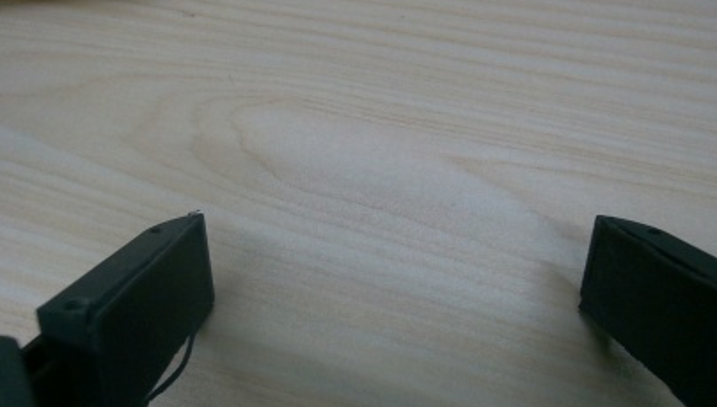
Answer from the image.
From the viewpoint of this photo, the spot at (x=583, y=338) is nine centimetres away.
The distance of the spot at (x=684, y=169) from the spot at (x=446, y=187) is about seven centimetres.
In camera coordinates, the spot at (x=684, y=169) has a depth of eleven centimetres.
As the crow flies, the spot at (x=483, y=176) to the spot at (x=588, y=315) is four centimetres.
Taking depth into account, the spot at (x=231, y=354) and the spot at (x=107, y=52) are twelve centimetres apart.
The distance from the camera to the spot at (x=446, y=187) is eleven centimetres.
